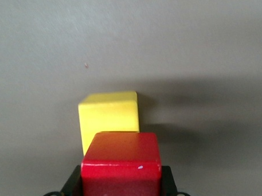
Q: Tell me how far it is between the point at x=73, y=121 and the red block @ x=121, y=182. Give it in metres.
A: 0.120 m
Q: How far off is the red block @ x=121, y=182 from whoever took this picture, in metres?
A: 0.140 m
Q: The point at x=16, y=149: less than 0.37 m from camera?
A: yes
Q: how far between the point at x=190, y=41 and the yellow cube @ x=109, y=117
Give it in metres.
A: 0.112 m
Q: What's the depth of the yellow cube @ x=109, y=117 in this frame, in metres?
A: 0.185 m
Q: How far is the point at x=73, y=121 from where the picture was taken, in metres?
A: 0.242 m
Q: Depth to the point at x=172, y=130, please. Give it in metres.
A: 0.240 m
